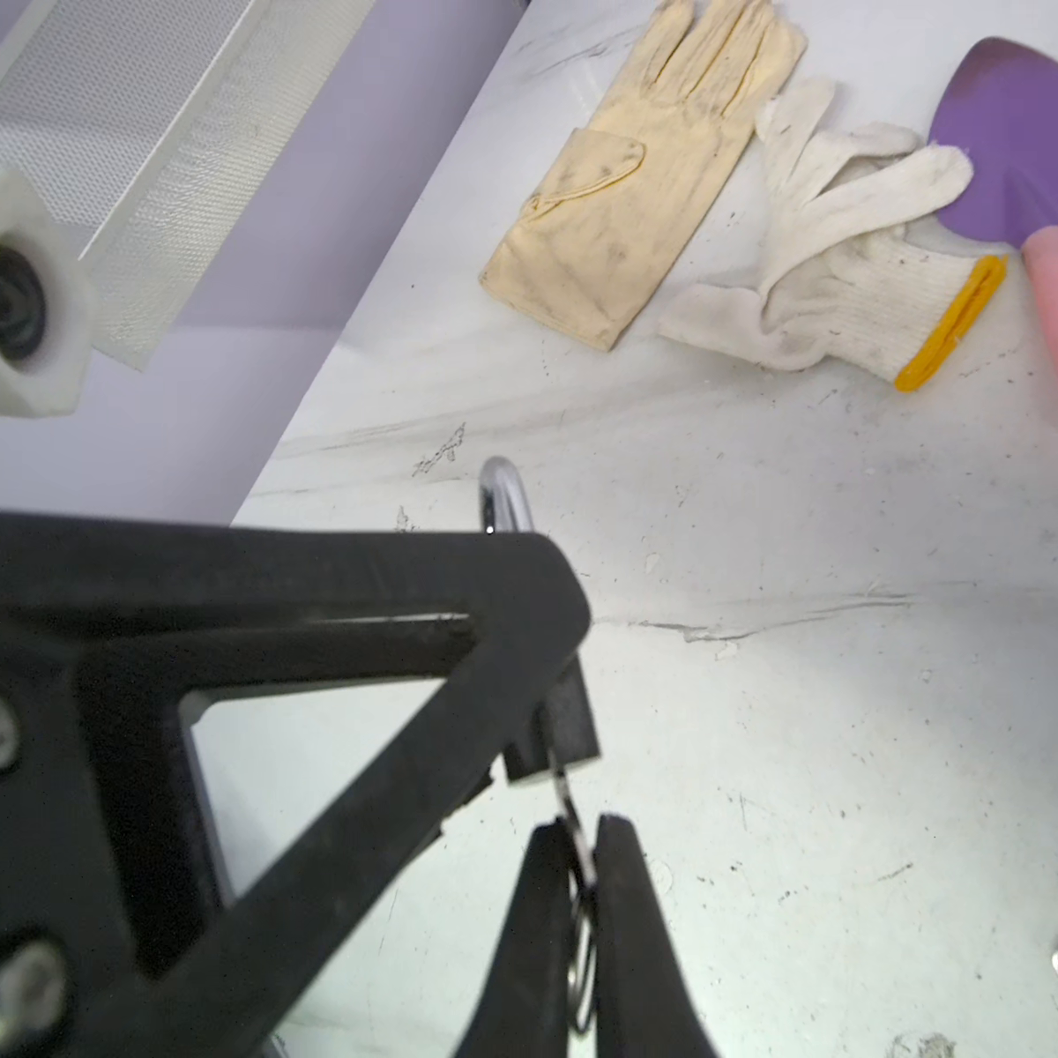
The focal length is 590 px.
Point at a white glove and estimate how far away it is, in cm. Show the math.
Location: (877, 302)
Edge pixels: (797, 369), (912, 131)
Size in the image = √((912 - 797)² + (369 - 131)²) = 264 px
Real size ≈ 13.1 cm
Distance from the camera = focal length · real size / size in the image = 590 · 13.1 / 264 = 29.3 cm
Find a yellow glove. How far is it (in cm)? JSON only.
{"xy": [583, 258], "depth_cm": 38.9}
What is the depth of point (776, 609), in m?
0.263
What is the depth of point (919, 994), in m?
0.199
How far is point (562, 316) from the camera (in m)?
0.378
